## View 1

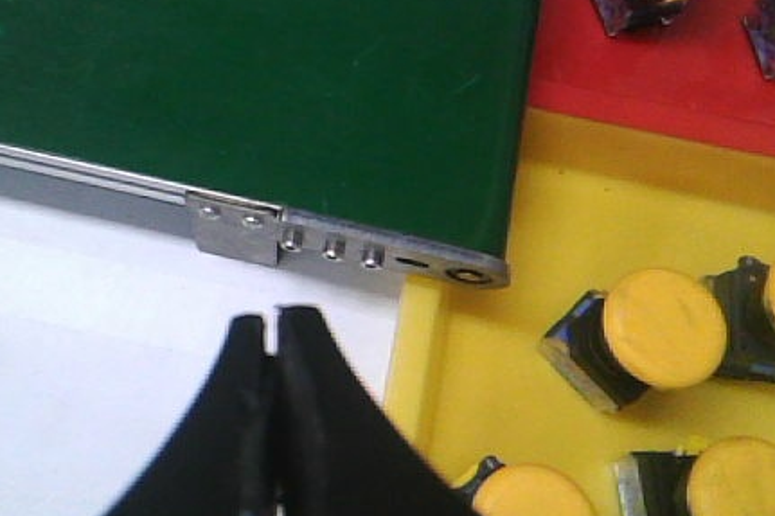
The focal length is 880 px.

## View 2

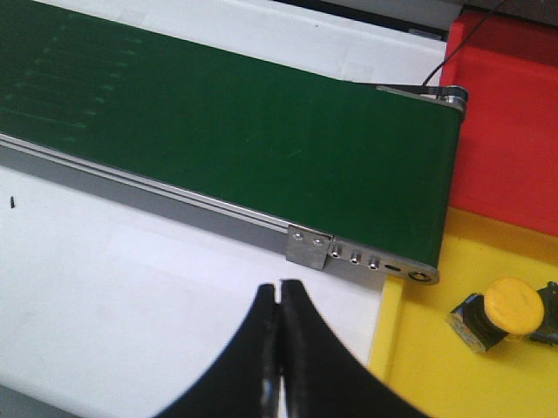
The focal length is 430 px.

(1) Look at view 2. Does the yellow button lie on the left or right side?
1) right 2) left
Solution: 1
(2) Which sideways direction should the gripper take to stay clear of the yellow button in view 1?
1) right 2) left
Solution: 2
